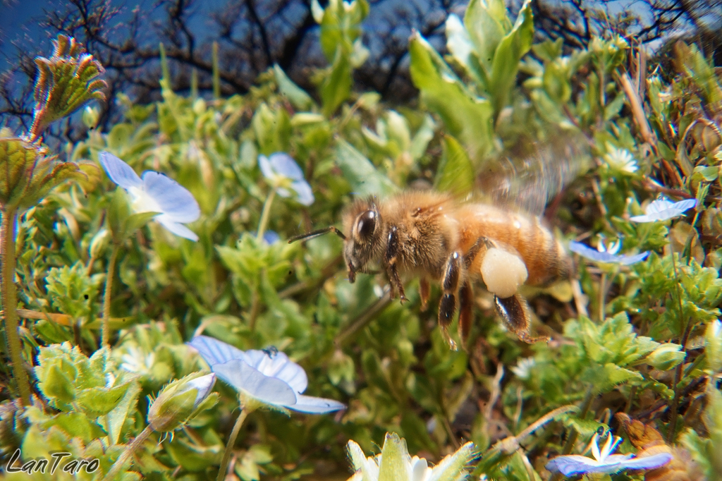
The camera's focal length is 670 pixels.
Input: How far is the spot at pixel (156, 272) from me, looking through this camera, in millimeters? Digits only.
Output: 47
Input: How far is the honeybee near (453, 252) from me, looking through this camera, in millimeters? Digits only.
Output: 39
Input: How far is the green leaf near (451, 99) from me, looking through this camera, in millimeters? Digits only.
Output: 48
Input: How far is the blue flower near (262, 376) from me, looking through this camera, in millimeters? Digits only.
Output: 30
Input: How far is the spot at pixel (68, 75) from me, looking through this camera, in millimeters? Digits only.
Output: 31
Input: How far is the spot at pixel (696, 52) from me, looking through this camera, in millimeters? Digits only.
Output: 35
